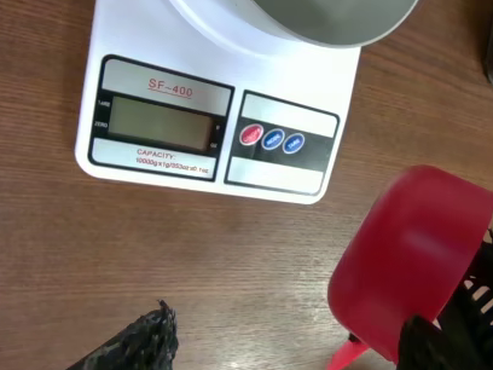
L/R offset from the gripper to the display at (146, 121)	77 mm to the left.
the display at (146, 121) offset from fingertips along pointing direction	131 mm.
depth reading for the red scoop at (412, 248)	113 mm.
